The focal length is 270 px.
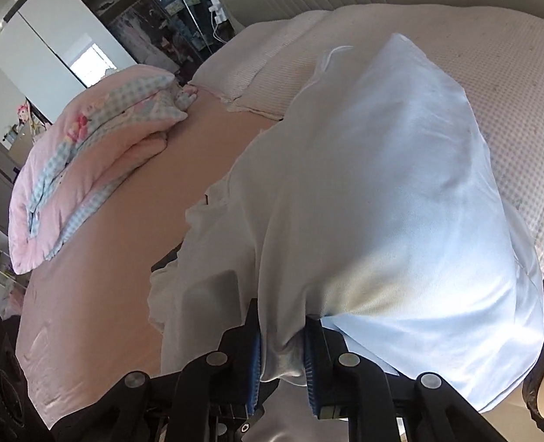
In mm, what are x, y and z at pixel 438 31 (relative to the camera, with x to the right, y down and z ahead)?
(233, -280, 259)

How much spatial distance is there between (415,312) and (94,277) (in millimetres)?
666

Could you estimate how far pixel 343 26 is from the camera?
457 millimetres

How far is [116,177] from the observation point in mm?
766

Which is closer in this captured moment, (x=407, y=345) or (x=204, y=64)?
(x=407, y=345)

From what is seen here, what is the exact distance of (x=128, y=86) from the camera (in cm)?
65.2

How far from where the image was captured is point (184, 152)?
0.632 m

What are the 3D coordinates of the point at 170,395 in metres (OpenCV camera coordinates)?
(-0.031, 0.051, 0.063)

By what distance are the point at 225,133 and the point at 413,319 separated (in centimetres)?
54.7

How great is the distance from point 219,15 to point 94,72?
1.026 meters

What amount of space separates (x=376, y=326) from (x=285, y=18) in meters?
1.028

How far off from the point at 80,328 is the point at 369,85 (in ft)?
2.205

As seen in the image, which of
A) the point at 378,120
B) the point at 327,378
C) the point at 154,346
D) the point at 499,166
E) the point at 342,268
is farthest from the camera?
the point at 154,346

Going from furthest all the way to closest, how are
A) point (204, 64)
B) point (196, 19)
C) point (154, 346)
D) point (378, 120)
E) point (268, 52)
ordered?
point (196, 19) → point (204, 64) → point (268, 52) → point (154, 346) → point (378, 120)

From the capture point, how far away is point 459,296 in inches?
4.14

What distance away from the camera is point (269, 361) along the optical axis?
9.5 centimetres

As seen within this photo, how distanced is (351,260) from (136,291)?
0.416 meters

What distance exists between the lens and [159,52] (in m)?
1.567

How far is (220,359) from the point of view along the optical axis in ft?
0.242

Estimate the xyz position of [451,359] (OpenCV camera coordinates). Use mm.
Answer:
(95, 72, 105)

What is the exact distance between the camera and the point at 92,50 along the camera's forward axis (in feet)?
4.296

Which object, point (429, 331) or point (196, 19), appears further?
point (196, 19)
